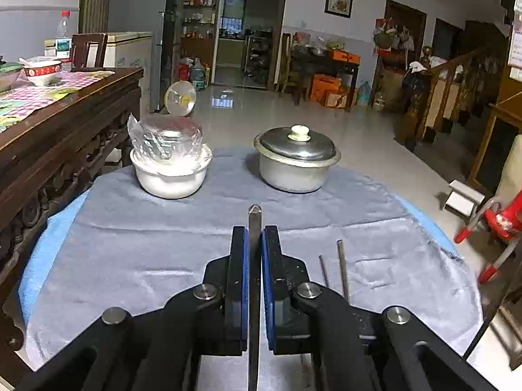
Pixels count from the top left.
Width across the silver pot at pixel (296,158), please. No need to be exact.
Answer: From the image, the width of the silver pot at pixel (296,158) is estimated at 20 centimeters.
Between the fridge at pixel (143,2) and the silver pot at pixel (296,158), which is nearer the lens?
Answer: Of the silver pot at pixel (296,158) and the fridge at pixel (143,2), nearest the camera position is the silver pot.
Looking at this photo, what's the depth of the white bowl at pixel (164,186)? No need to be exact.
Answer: The camera sees the white bowl at pixel (164,186) at a depth of 59 centimeters.
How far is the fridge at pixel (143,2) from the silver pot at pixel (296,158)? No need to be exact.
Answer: From the fridge at pixel (143,2) to the silver pot at pixel (296,158) it is 269 centimeters.
